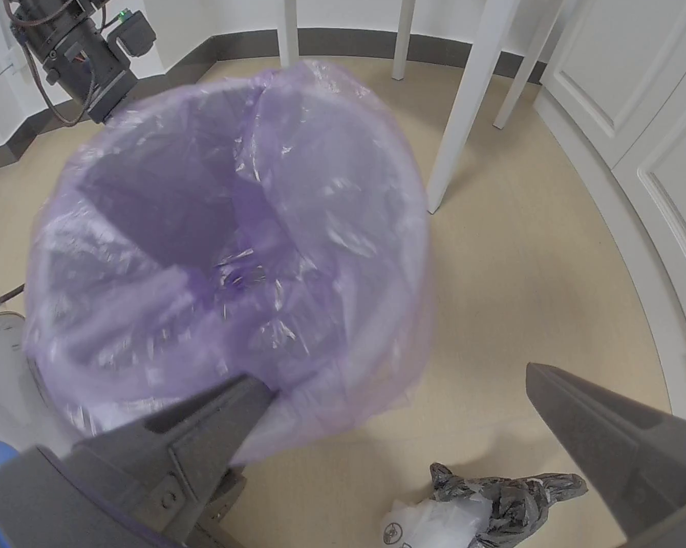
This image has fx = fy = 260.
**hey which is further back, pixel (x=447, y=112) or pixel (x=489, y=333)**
pixel (x=447, y=112)

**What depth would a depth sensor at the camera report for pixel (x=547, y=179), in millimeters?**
441

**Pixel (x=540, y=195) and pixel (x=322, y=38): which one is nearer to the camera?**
pixel (x=540, y=195)

